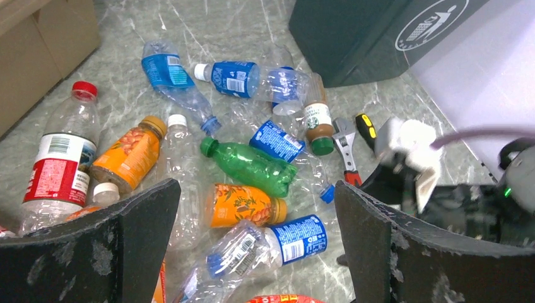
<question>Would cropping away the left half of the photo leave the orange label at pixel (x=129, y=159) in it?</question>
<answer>No.</answer>
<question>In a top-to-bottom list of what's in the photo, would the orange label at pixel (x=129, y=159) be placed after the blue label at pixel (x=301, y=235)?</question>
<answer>No.</answer>
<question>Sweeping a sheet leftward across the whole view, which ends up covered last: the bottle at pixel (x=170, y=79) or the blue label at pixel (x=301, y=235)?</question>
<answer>The bottle.</answer>
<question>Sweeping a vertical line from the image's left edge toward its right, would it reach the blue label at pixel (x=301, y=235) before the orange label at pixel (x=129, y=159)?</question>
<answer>No.</answer>
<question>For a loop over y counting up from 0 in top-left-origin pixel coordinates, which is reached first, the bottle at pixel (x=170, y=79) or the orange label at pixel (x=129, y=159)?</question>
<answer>The bottle.</answer>
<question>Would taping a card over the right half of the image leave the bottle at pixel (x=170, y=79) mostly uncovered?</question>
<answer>Yes.</answer>
